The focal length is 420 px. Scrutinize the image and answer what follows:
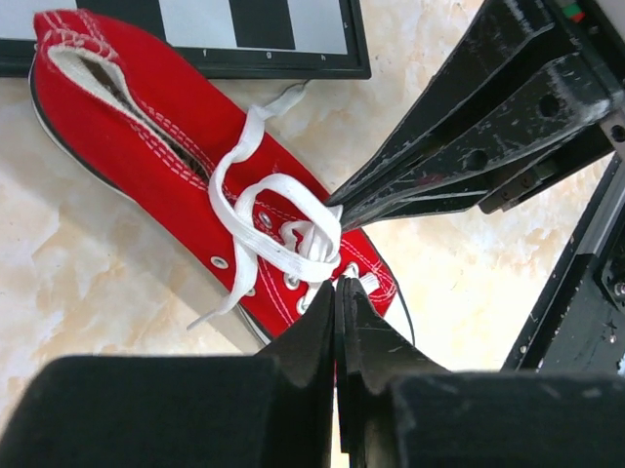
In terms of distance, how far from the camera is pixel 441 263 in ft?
1.057

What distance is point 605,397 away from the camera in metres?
0.035

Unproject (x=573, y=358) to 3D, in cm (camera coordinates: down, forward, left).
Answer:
(12.4, 39.9, -26.0)

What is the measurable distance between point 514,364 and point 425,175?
0.292m

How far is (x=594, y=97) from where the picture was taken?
0.396 ft

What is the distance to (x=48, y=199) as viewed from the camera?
0.203 m

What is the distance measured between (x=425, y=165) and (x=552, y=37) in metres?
0.061

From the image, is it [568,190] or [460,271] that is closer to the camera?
[460,271]

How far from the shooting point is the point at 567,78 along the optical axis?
122 millimetres

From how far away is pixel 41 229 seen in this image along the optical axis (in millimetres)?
201

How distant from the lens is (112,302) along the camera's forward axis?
214 millimetres

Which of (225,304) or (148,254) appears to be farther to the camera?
(148,254)

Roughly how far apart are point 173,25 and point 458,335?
286 mm

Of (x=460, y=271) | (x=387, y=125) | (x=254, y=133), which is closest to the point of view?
(x=254, y=133)

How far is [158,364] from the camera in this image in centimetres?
4.1

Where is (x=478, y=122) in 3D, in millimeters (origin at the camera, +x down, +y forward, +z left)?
(-41, 151, -61)

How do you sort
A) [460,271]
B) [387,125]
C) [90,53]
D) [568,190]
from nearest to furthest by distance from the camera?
[90,53], [387,125], [460,271], [568,190]

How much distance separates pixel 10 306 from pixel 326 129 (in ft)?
0.633

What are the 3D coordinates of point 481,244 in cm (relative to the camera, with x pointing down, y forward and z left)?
(0.9, 34.6, -14.3)

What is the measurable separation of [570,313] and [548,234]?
0.282 feet

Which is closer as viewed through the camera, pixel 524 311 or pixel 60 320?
pixel 60 320

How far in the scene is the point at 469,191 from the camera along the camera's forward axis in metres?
0.193

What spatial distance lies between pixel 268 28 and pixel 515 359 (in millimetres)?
344
